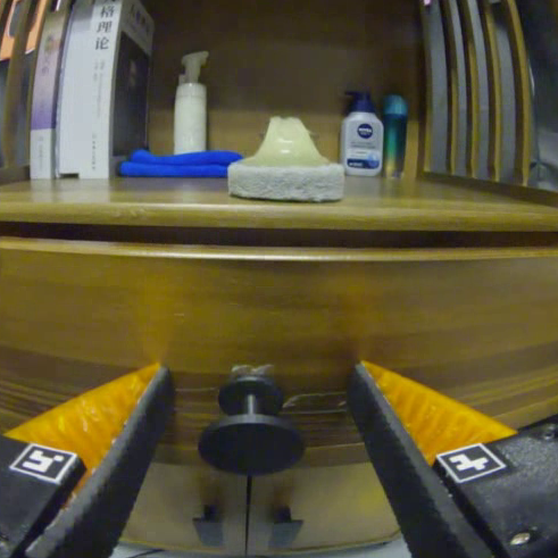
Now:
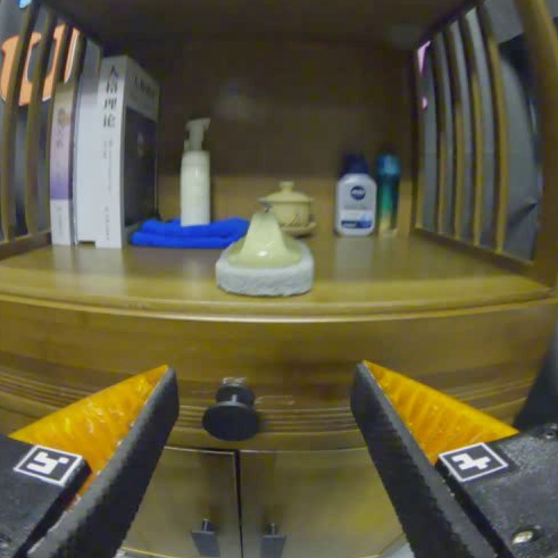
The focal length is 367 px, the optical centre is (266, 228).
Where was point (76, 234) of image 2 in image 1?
[58, 166]
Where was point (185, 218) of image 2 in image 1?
[179, 149]
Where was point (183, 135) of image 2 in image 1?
[178, 69]
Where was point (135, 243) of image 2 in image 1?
[124, 174]
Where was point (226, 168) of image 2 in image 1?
[223, 104]
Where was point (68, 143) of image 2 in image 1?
[55, 69]
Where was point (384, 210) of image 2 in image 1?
[391, 152]
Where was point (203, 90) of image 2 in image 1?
[201, 29]
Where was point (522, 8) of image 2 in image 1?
out of view
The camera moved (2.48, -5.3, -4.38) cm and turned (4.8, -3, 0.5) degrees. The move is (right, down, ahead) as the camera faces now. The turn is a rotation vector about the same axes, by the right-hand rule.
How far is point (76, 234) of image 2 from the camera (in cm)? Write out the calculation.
Match in image 1: (58, 166)
Lens distortion: too large to triangulate
Depth by eye ≈ 41.8 cm
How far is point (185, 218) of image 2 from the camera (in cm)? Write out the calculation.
Match in image 1: (179, 149)
Lens distortion: too large to triangulate
Depth by eye ≈ 52.3 cm
